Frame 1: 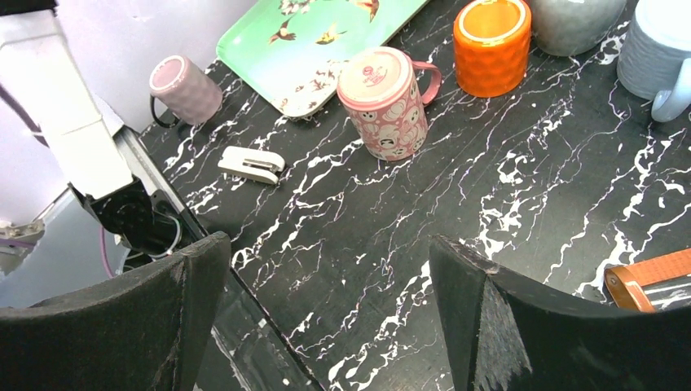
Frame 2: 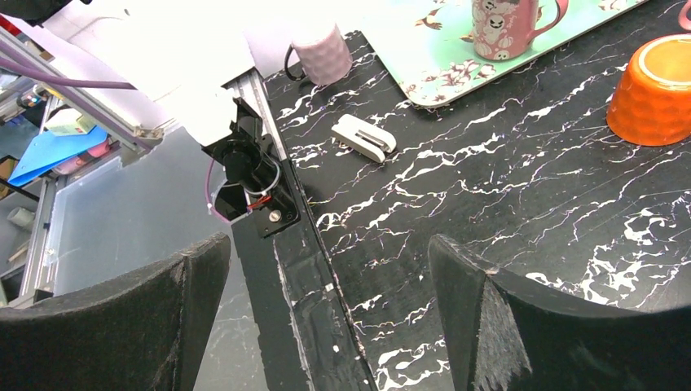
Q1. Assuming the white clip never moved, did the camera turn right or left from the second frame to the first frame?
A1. right

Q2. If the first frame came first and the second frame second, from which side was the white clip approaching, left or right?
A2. left

